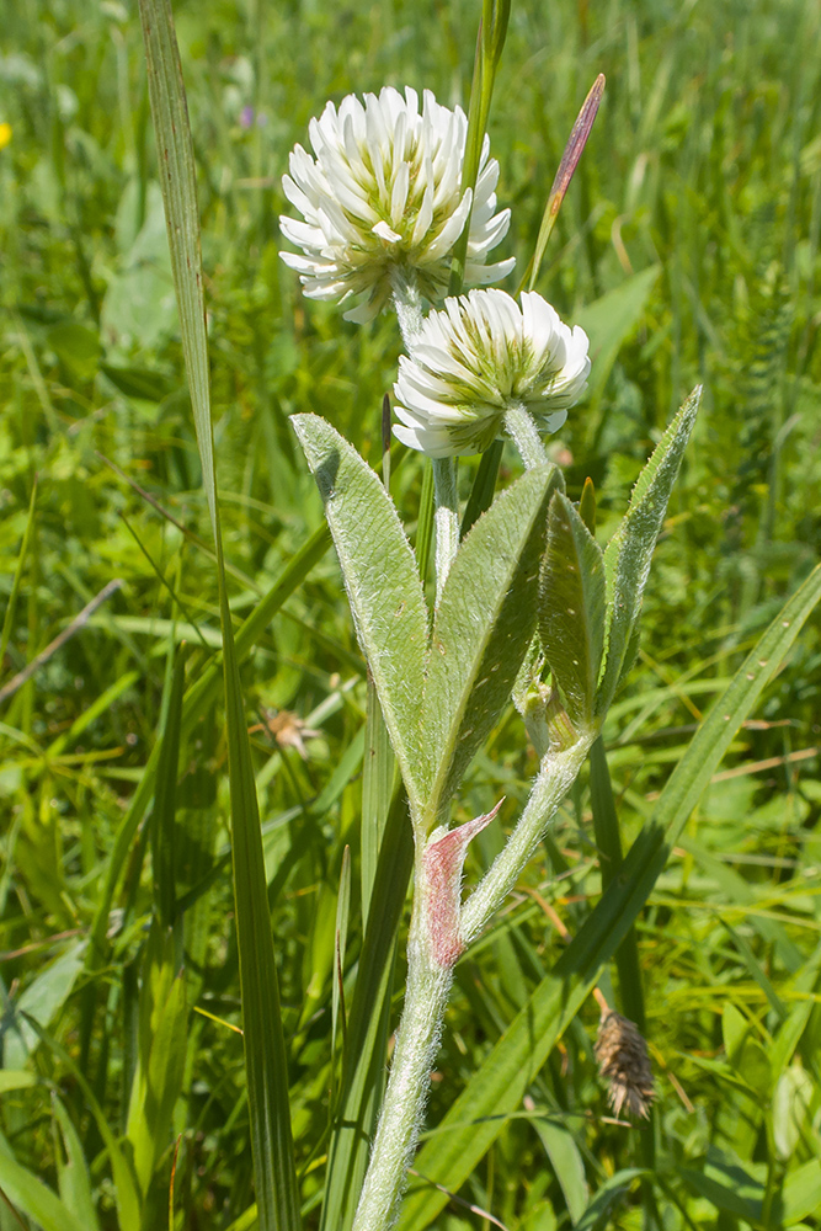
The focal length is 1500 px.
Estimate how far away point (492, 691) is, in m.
0.16
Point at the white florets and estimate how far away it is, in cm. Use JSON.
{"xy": [388, 201], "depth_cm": 17.5}
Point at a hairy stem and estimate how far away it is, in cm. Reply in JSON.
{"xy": [524, 835], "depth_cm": 15.9}
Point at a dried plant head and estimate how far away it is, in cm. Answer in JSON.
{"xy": [624, 1065], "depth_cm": 17.9}
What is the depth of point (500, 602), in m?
0.15
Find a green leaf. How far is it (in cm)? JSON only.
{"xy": [376, 581], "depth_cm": 16.8}
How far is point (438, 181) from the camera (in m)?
0.17
